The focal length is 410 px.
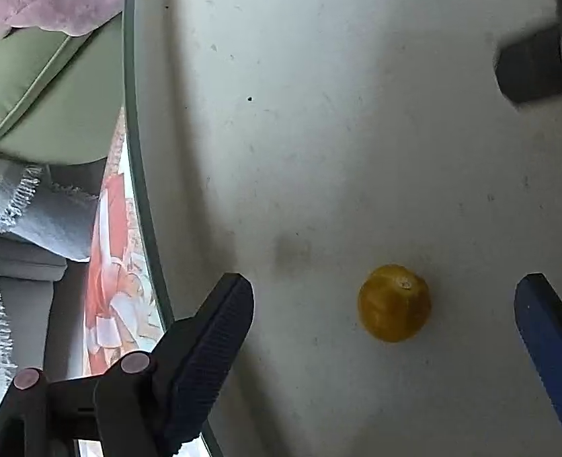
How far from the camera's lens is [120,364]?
0.085 meters

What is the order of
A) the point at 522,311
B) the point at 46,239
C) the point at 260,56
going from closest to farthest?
1. the point at 522,311
2. the point at 260,56
3. the point at 46,239

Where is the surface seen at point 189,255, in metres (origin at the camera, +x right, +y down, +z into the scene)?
(-0.033, 0.010, 0.147)

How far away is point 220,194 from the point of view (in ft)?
0.528

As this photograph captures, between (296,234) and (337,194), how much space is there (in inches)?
0.81

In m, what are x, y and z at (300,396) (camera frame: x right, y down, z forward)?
(0.004, 0.062, 0.145)

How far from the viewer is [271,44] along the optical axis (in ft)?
0.529

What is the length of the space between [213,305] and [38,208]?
1.957 ft

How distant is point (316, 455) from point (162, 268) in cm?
8.8

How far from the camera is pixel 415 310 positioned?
118 millimetres

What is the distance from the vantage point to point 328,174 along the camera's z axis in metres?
0.148

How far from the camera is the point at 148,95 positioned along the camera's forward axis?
0.149m

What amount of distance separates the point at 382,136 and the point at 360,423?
0.344 ft

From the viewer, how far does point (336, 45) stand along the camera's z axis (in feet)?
0.500

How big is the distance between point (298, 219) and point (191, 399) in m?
0.082

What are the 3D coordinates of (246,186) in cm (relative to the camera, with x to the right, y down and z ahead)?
(-1.3, -1.6, 15.8)

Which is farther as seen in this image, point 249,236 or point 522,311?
point 249,236

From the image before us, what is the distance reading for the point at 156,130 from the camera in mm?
148

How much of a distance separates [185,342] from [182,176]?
8.1cm

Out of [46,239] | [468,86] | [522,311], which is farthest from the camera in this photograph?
[46,239]

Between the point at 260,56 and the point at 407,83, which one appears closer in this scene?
the point at 407,83

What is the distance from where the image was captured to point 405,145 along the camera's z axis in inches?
5.51

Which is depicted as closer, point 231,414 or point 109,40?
point 231,414
